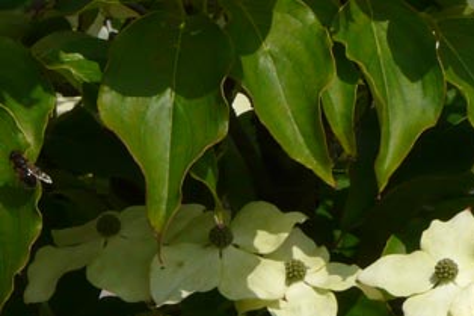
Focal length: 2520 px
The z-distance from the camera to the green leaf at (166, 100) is 1.121 meters.
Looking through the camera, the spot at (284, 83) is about 1.128 meters away.
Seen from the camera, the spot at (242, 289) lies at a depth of 1.200 meters.
